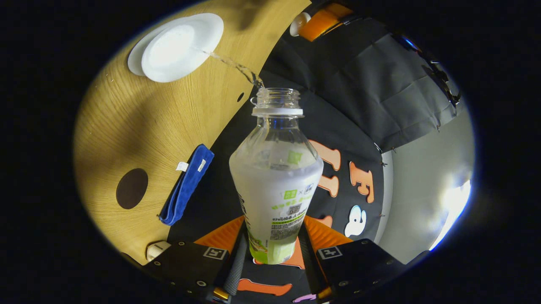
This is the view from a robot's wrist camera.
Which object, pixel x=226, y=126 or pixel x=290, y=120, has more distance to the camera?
Pixel x=226, y=126
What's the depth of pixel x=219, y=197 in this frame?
Approximately 0.463 meters
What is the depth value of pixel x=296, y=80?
Approximately 0.715 meters
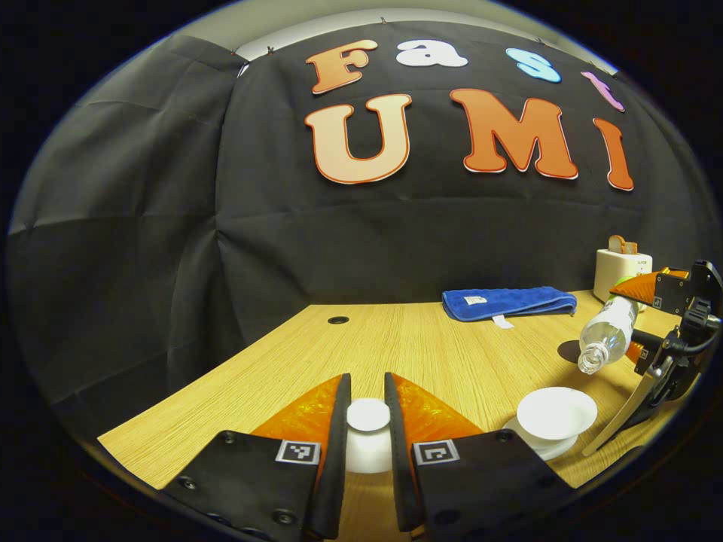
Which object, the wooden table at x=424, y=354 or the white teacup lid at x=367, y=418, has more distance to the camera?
The wooden table
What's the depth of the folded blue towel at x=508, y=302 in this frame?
Approximately 0.517 meters
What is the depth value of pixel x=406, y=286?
Approximately 0.666 meters
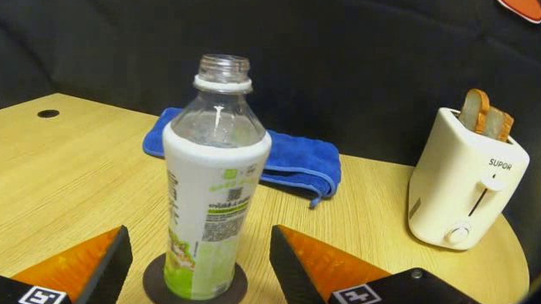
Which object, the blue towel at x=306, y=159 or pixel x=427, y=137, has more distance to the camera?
Pixel x=427, y=137
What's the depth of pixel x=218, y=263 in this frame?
Approximately 0.159 meters
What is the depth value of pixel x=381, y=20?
Approximately 0.329 meters
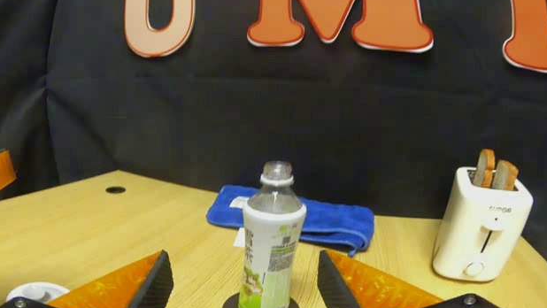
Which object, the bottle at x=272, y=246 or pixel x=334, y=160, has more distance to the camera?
Pixel x=334, y=160
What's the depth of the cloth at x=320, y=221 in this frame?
Approximately 0.465 meters
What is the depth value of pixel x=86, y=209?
Approximately 0.477 meters
